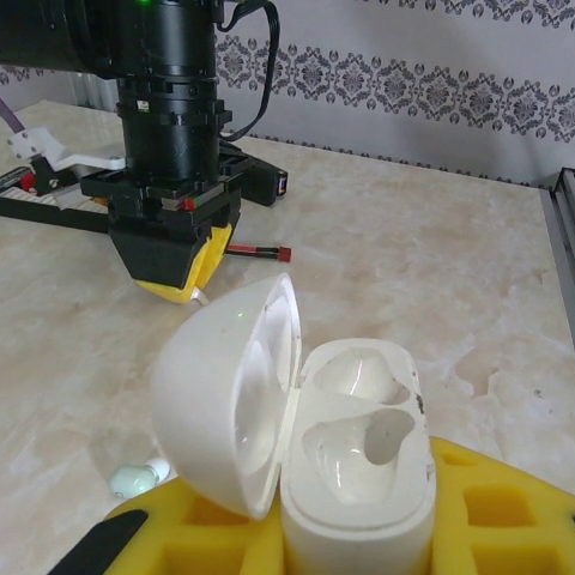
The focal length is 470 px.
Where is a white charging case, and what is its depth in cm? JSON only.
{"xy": [337, 428], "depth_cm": 6.9}
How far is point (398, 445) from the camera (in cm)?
7.0
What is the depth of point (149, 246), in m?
0.295
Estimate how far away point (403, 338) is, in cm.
34.2
